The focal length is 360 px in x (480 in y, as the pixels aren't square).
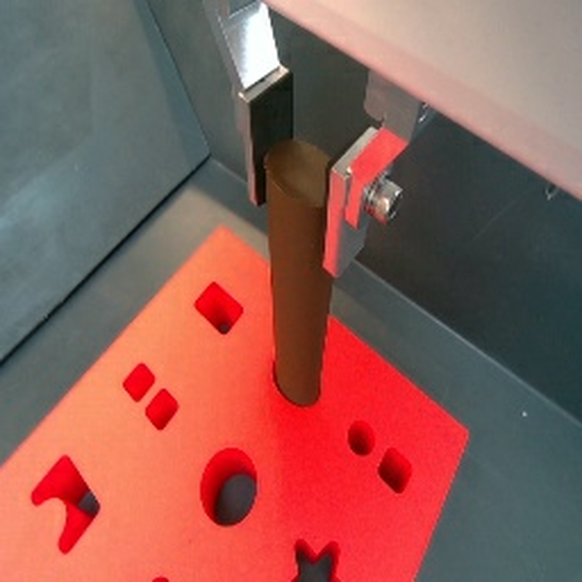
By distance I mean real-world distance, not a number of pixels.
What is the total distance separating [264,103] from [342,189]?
44 mm

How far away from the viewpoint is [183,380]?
0.816 feet

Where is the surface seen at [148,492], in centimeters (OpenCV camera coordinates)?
(-8.3, 9.3, 21.7)

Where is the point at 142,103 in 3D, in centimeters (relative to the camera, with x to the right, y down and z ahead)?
(-15.6, -15.4, 38.5)

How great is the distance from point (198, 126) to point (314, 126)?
0.15m

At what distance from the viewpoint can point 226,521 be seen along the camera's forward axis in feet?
0.82

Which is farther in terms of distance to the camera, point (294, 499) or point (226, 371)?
point (226, 371)

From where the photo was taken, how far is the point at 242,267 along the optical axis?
0.958 feet

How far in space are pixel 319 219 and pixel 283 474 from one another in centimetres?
13.8

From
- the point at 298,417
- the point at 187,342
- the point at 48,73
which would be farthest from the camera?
the point at 48,73

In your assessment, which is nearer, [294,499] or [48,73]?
[294,499]

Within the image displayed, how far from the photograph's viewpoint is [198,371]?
25.2 cm

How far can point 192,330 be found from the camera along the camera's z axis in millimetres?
266

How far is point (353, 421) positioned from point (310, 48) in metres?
0.24

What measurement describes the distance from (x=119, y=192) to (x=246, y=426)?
9.60 inches

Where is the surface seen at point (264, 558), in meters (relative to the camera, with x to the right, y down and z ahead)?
(-0.011, 0.114, 0.201)

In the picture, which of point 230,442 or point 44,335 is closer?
point 230,442

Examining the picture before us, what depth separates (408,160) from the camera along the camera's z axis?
0.29 m

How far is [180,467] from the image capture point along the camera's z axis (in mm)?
223

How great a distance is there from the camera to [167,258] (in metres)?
0.36

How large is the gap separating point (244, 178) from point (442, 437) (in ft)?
0.94

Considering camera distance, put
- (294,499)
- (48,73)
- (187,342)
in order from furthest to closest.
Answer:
(48,73)
(187,342)
(294,499)

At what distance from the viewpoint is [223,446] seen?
228 mm
